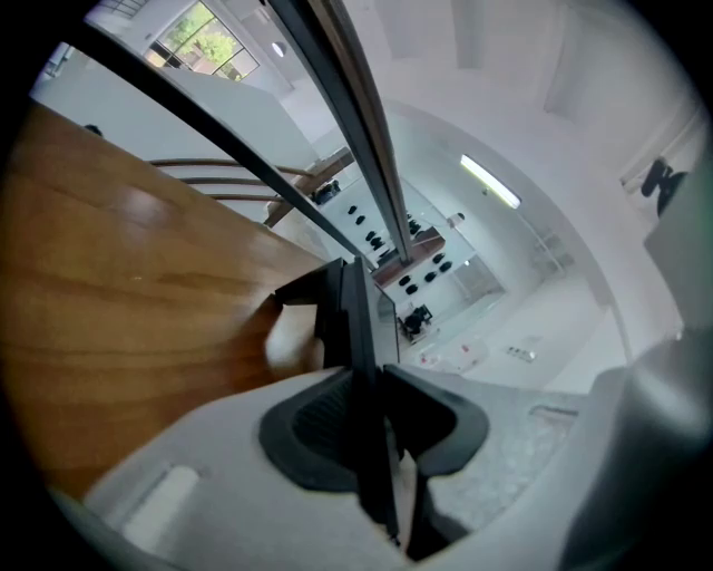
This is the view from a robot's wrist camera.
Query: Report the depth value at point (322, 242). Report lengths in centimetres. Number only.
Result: 371.1
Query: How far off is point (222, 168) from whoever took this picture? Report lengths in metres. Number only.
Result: 1.032
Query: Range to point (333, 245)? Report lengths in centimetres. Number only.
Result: 367.8
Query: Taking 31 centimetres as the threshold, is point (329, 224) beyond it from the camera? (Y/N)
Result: Y
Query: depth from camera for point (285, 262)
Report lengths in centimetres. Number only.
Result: 26.4
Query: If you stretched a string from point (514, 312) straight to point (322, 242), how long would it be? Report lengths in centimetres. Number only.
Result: 418.2
